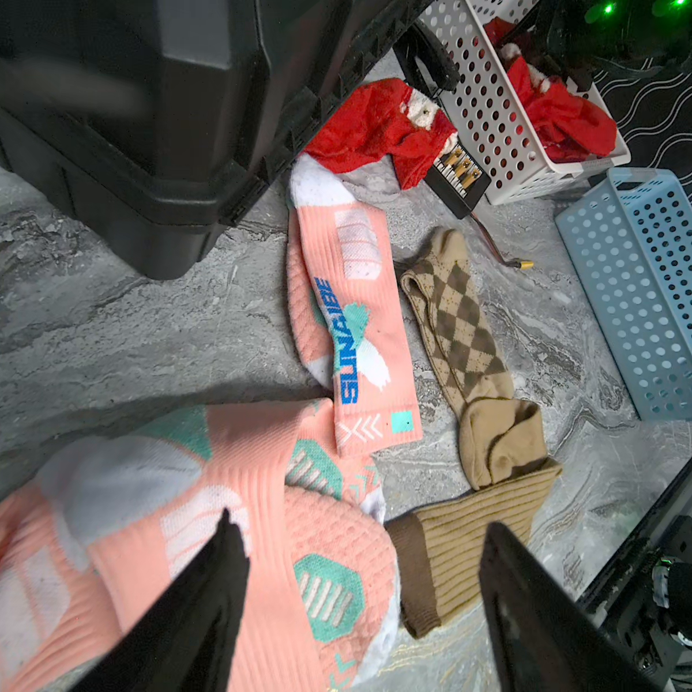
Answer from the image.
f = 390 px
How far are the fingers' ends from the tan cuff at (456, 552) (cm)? 23.2 cm
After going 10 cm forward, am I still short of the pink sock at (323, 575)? no
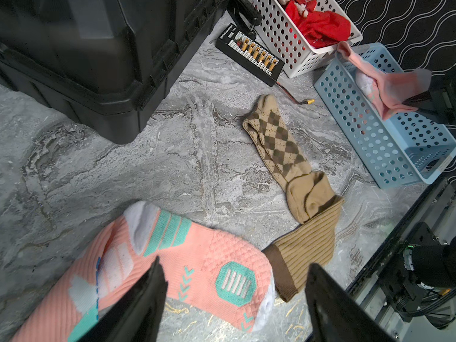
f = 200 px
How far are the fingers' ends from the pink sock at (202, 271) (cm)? 16.5 cm
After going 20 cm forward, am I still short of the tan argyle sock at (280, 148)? yes
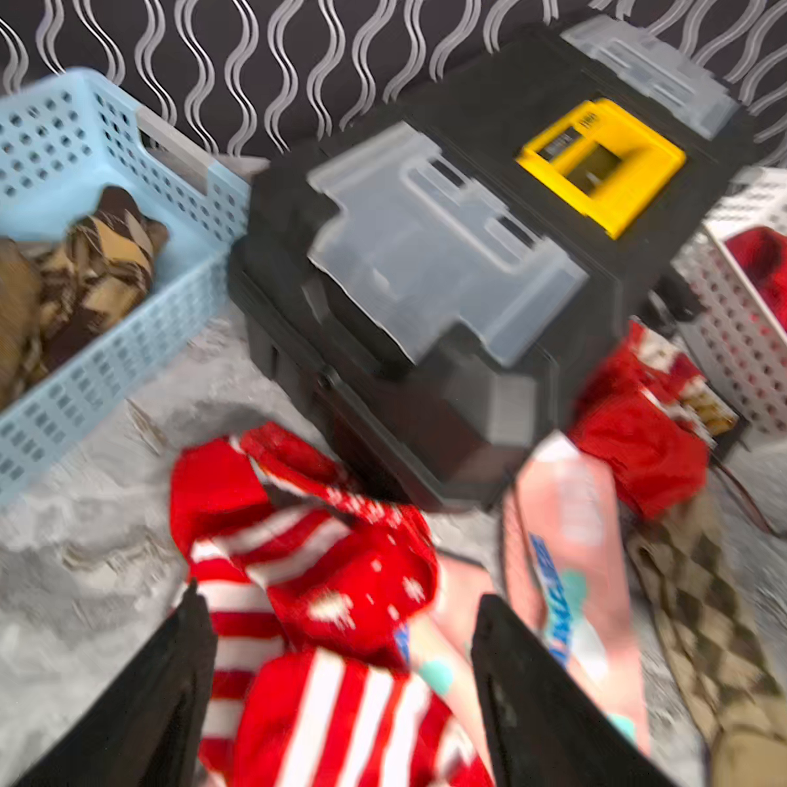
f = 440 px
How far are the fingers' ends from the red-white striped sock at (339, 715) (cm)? 16.2 cm
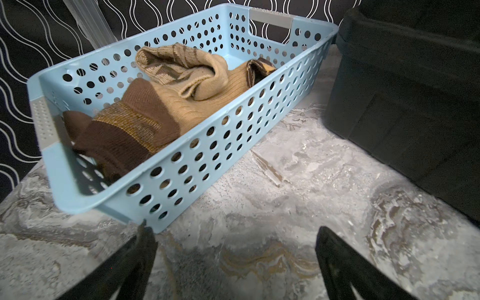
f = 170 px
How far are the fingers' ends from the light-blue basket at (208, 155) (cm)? 6.2 cm
